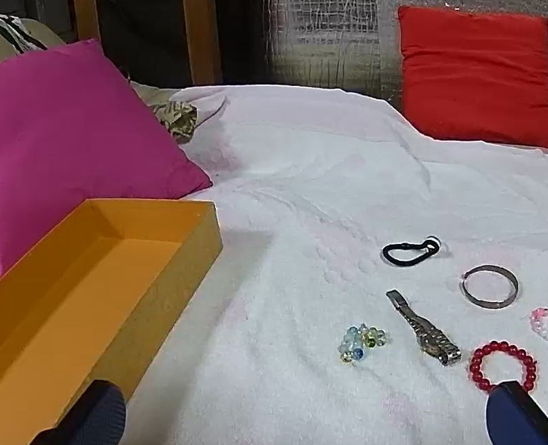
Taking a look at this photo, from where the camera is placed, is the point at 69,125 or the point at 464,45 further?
the point at 464,45

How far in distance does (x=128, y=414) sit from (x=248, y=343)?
12.5 cm

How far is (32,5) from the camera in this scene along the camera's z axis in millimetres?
3705

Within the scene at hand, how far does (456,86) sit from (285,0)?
21.00 inches

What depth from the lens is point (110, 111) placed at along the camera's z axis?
608 mm

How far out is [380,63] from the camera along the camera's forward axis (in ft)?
3.662

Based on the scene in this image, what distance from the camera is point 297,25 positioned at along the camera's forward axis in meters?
1.124

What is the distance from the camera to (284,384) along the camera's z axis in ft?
1.078

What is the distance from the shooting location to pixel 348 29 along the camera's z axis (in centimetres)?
109.1

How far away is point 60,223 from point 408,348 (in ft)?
1.391

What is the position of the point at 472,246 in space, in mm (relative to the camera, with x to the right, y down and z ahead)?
(232, 25, 461)

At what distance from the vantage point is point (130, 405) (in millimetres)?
324

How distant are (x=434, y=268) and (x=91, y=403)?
41.2 cm

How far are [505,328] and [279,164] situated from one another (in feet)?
1.598

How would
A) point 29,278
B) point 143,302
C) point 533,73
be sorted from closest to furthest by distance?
point 143,302
point 29,278
point 533,73

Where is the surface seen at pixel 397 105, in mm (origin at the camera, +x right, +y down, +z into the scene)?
(348, -341, 1150)

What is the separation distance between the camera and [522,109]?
851 mm

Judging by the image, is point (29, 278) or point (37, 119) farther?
point (37, 119)

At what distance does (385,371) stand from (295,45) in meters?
1.050

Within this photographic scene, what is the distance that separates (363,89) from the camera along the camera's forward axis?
1.167 m

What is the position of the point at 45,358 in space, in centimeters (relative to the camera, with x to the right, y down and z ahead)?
(-23.4, 13.1, 37.1)

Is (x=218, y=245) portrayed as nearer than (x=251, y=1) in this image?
Yes

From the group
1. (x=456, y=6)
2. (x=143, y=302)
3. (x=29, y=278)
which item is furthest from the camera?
(x=456, y=6)
